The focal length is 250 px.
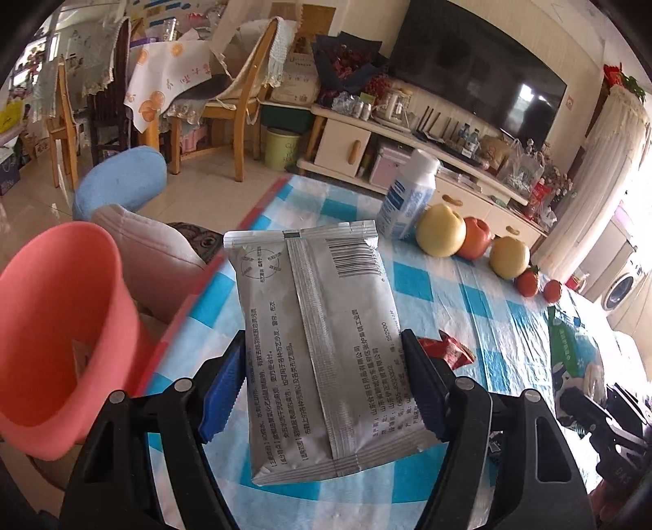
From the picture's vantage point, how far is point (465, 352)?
0.713 ft

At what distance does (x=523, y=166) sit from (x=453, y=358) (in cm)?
162.9

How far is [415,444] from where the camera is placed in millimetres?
84

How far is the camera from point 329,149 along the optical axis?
126.7 centimetres

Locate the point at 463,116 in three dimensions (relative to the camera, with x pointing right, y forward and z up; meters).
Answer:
(0.881, 1.236, 0.999)

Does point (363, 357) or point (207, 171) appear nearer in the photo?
point (363, 357)

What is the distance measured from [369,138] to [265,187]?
2.042 feet

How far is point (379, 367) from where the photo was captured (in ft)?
0.33

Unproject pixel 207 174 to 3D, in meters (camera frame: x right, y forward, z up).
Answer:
(-0.697, 1.257, 0.553)

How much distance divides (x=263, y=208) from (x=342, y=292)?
247 millimetres

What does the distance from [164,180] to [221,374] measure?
590 millimetres

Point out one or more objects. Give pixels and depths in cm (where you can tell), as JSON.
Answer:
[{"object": "pink bin", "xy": [61, 326]}, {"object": "silver packet", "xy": [314, 334], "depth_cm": 10.6}, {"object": "blue stool", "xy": [122, 179], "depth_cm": 35.2}, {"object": "red wrapper", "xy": [448, 349], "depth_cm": 20.4}]

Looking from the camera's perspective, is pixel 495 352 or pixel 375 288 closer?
pixel 375 288

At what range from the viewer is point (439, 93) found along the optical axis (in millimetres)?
1148

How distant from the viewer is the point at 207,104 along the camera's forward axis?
3.022 ft

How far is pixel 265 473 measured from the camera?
75mm

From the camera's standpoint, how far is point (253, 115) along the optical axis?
119.7 centimetres

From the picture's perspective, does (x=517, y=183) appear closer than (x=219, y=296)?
No
